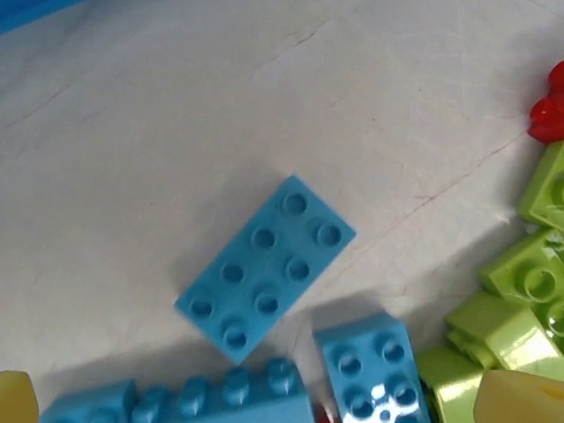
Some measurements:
<question>depth from camera for the light blue two-by-four brick at (264, 269)
[millimeters] Roughly is fine.</question>
<answer>161 millimeters</answer>
<question>How far away does the surface at (371, 287) sit from the point where this was shot in millimeters? Roughly is fine.</question>
<answer>186 millimeters</answer>
<question>Is distance camera to the surface at (114, 303) smaller than 230 millimeters?</question>
<answer>Yes</answer>
<question>For this image, determine the depth of the surface at (243, 415). [millimeters] Roughly is fine.</question>
<answer>150 millimeters</answer>
<question>What distance separates the surface at (166, 356) from the camera in millimeters? Roughly is fine.</question>
<answer>177 millimeters</answer>
